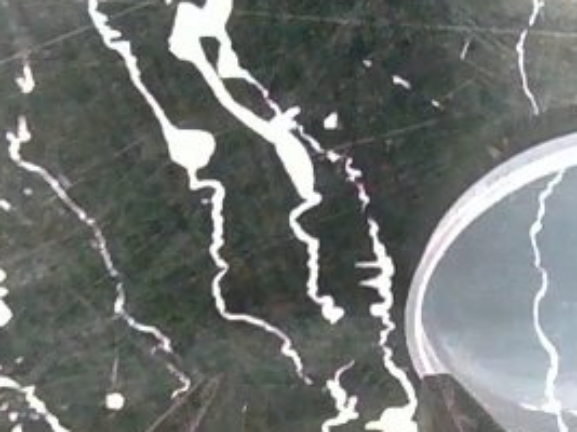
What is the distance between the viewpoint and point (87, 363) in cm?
17.2

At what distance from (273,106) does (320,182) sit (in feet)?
0.05

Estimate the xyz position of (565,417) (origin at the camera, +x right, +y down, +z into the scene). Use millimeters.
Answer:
(52, 38, 171)

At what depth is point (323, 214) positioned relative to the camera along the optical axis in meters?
0.15

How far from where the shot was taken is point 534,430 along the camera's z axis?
6.78 inches

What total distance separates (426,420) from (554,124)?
0.153ft

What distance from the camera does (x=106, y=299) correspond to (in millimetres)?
162

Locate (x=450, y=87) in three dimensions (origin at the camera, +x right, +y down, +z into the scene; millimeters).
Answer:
(23, -18, 133)

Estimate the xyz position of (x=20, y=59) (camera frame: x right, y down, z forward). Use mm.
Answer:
(-38, -22, 136)

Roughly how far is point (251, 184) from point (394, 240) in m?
0.03

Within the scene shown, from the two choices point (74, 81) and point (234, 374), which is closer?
point (74, 81)

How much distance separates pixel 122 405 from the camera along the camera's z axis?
0.584 ft

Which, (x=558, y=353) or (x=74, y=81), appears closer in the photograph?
(x=74, y=81)

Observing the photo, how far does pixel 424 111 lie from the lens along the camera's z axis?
0.445ft

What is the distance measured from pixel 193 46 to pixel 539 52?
0.05m

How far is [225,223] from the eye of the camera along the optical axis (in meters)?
0.15

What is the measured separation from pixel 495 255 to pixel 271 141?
1.62 inches

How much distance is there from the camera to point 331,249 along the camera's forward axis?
152 millimetres

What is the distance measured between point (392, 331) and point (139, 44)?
6.5 cm

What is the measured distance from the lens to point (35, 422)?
18.2 centimetres
